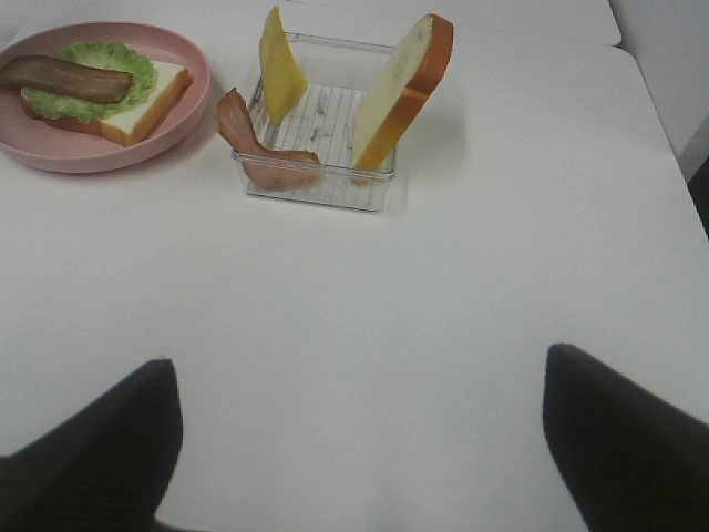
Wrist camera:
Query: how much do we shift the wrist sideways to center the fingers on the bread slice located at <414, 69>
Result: 5 centimeters to the right
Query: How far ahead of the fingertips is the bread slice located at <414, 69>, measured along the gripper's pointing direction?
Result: 34 centimeters
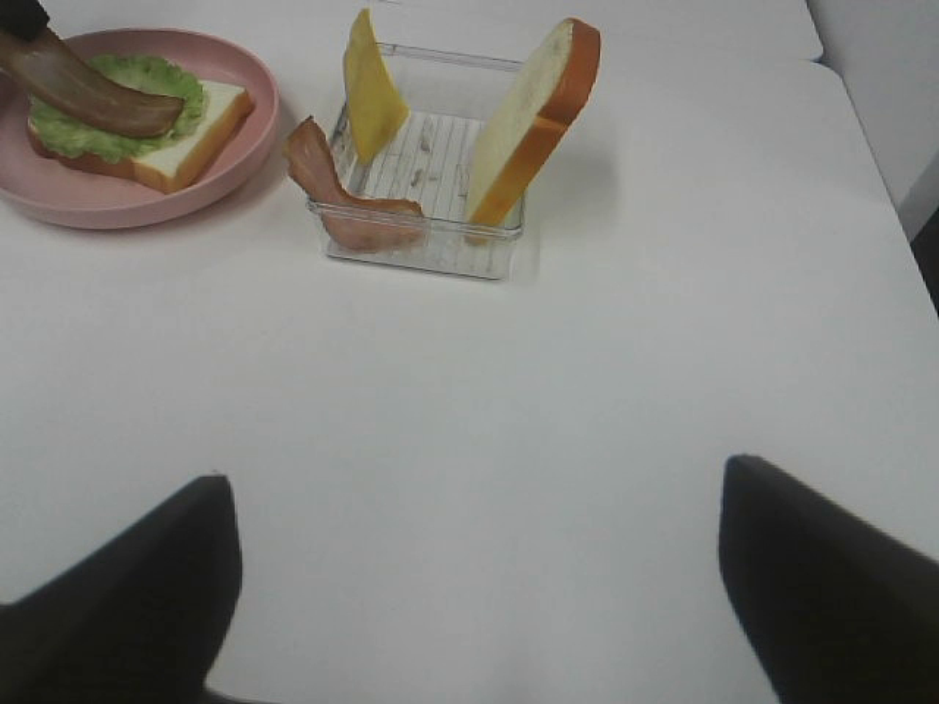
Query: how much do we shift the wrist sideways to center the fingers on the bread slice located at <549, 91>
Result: 5 centimeters to the right
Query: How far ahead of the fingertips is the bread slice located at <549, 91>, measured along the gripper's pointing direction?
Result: 34 centimeters
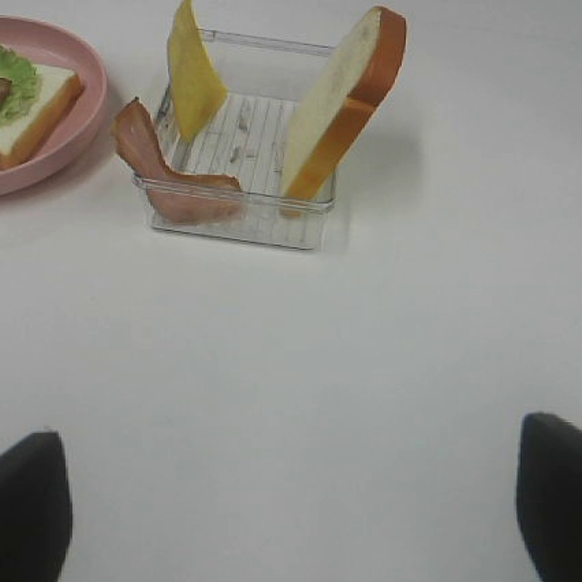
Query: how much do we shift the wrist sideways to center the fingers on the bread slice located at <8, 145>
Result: 19 centimeters to the left
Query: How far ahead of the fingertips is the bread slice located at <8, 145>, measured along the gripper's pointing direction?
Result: 39 centimeters
